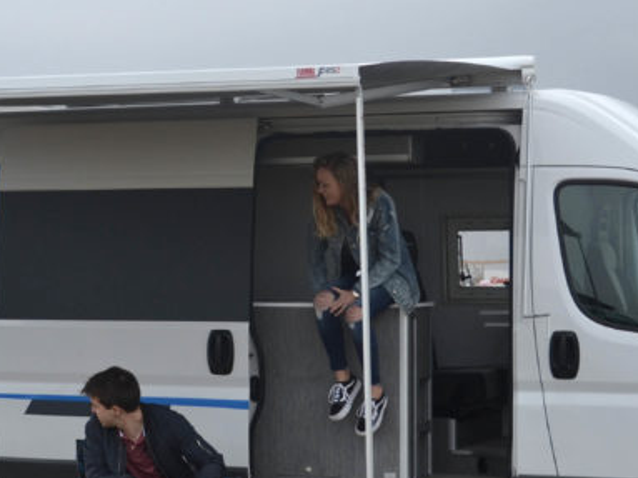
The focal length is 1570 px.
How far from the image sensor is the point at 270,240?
30.9 feet

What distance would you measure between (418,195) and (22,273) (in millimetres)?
2684

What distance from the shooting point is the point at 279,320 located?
29.2ft

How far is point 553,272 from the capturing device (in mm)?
7859

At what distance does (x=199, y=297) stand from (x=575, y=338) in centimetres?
193

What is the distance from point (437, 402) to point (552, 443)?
1.65 metres

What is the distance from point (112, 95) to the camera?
7062 mm

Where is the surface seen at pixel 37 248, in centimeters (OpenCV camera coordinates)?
(-152, 5, 844)

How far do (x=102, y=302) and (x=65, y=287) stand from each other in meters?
0.23

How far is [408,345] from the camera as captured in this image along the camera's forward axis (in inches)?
337

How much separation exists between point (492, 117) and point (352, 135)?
882mm

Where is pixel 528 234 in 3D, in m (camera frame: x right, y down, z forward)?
(1.05, -0.02, 7.95)

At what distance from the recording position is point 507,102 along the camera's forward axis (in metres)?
8.04

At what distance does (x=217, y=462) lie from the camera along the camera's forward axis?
7339 millimetres

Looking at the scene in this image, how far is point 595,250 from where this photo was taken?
7872mm

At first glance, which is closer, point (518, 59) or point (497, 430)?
point (518, 59)

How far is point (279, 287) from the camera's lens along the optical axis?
9.33 metres

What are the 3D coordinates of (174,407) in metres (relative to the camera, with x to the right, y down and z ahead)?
(-0.76, 0.88, 8.20)

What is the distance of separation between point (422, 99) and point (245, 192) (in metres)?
1.03
